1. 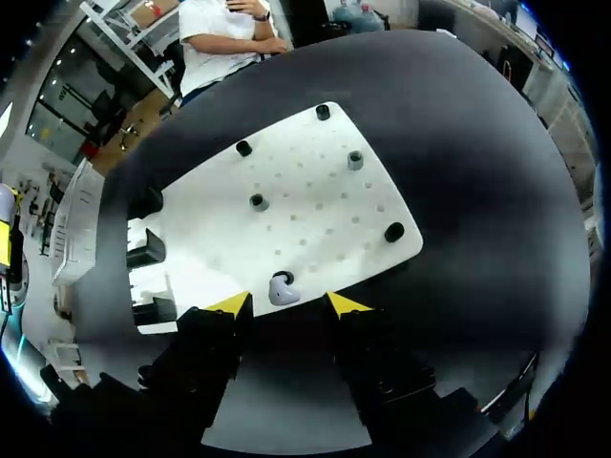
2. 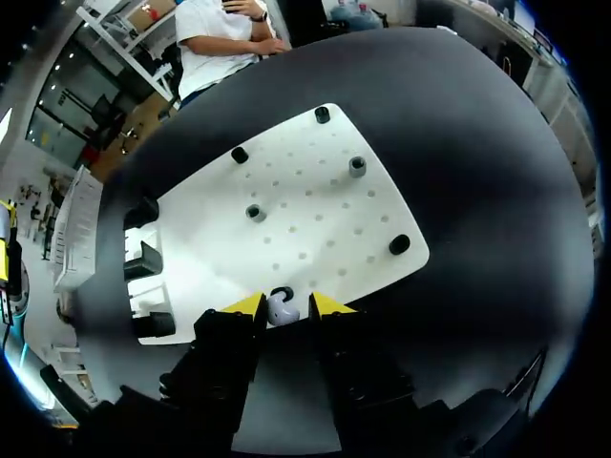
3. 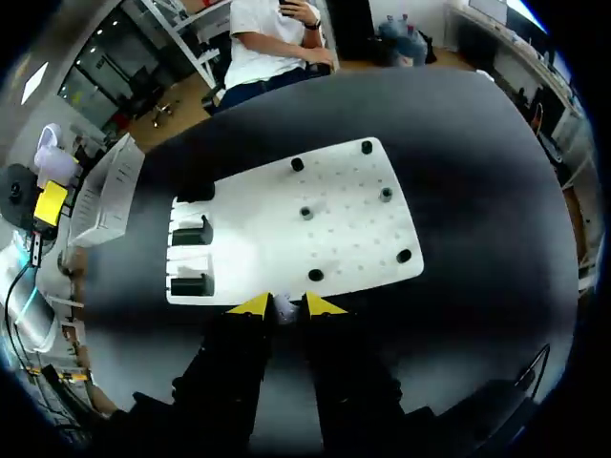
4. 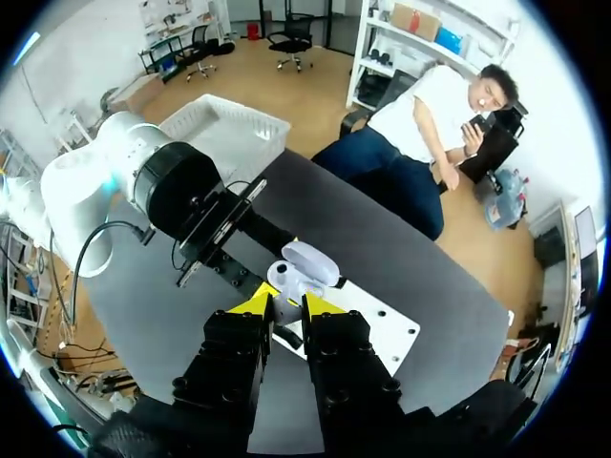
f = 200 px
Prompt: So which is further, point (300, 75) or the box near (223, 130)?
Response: point (300, 75)

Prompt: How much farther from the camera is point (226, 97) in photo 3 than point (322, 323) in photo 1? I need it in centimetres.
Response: 59.0

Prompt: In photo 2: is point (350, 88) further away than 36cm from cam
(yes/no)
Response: no

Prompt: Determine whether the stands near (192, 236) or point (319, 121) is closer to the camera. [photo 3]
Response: stands near (192, 236)

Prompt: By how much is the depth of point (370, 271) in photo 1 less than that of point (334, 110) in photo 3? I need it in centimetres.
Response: 12.5

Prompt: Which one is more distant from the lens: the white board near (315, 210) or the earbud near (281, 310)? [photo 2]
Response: white board

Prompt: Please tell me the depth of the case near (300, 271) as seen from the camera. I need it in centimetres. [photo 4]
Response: 15.2

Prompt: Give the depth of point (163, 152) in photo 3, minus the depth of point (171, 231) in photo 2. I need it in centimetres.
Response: 17.9

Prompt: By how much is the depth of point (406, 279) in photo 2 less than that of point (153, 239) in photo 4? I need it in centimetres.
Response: 26.3

